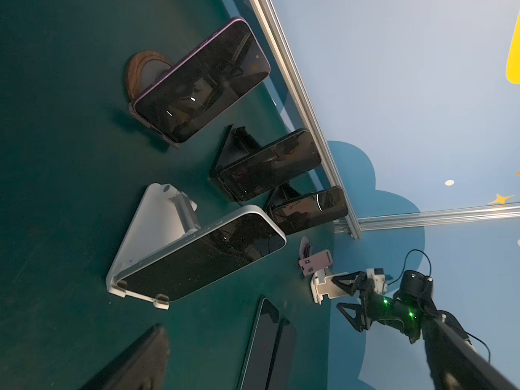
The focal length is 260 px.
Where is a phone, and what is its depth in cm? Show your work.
Pixel: (224, 67)
Opposite edges: (150, 127), (257, 42)
Span in the image = √((257 - 150)² + (127 - 42)²) = 137 px
Actual span ≈ 14.3 cm
Depth = focal length · actual span / span in the image = 260 · 14.3 / 137 = 27.1 cm
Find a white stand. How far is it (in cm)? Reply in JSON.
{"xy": [164, 219], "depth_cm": 28.1}
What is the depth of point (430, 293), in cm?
53.4
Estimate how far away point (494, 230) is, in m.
0.805
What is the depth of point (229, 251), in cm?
23.1
